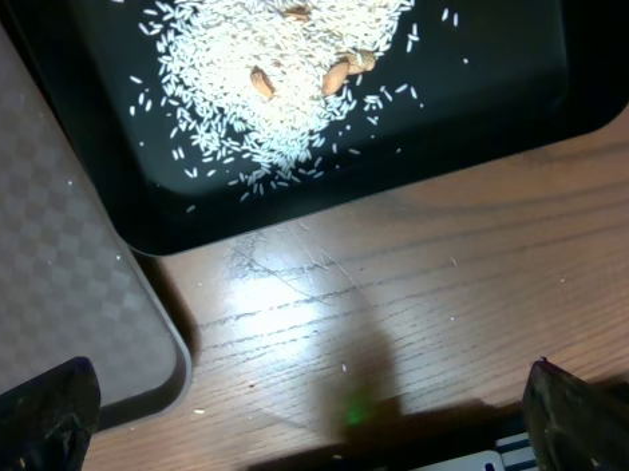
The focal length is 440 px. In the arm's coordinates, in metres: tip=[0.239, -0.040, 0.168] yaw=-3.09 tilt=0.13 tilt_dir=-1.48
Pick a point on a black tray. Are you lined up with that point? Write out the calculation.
Black tray: pixel (542, 84)
Going straight down, the gripper lands at: (308, 223)
Error right in the image ≈ 0.132 m
Error up in the image ≈ 0.073 m
Image right, in the arm's axes = (cos(yaw), sin(yaw)) = (cos(-3.09), sin(-3.09)) = (-0.999, -0.052)
Image up, in the arm's axes = (-sin(yaw), cos(yaw)) = (0.052, -0.999)
Move = error right · image right + error up · image up = 0.132 · (-0.999, -0.052) + 0.073 · (0.052, -0.999) = (-0.128, -0.080) m
New position = tip + move = (0.239, -0.040) + (-0.128, -0.080) = (0.111, -0.120) m
Distance to move = √((-0.128)² + (-0.080)²) = 0.151 m
Lined up (within 0.02 m)? 0.151 ≥ 0.02, so no
